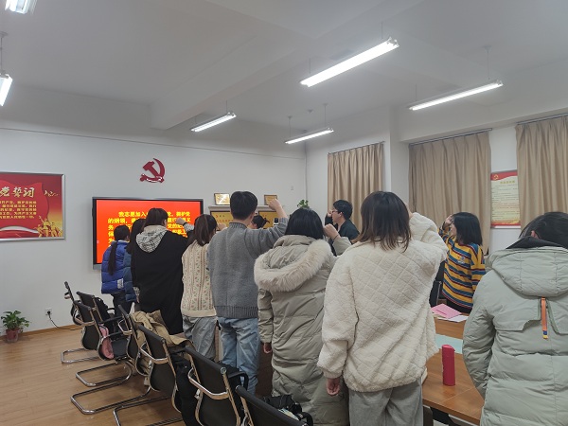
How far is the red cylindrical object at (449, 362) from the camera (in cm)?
197.1
